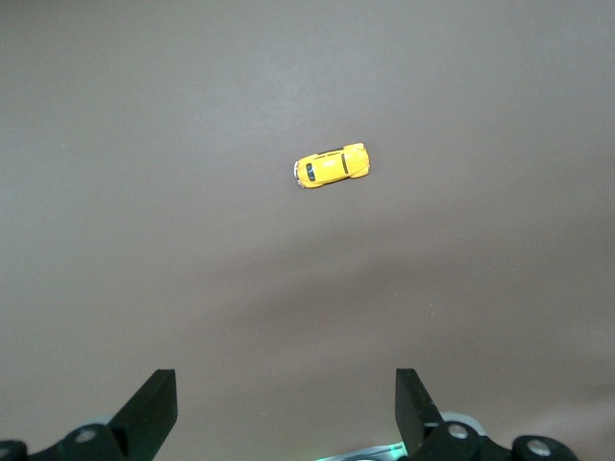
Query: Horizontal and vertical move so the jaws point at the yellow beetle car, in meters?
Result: 0.020 m to the right, 0.121 m up.
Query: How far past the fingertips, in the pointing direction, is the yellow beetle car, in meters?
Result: ~0.377 m.
